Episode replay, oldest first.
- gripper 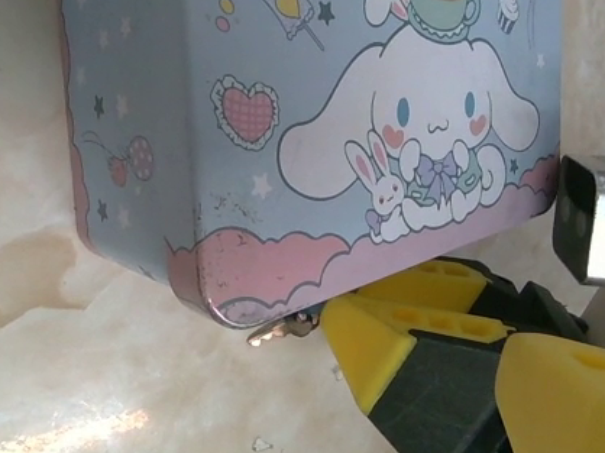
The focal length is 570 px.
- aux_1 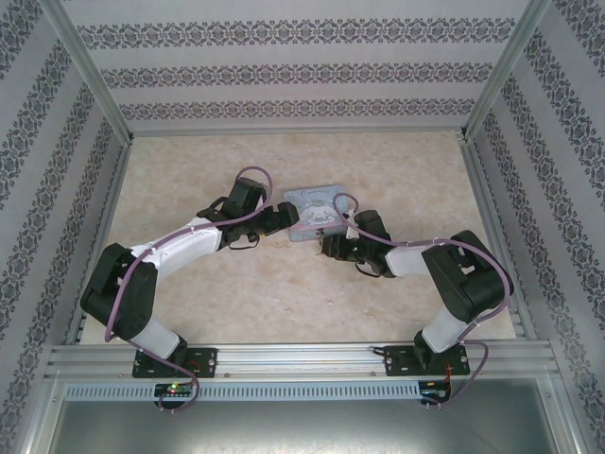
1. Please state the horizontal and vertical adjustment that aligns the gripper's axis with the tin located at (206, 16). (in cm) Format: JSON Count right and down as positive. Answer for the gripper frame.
{"right_cm": -0.5, "down_cm": -4.5}
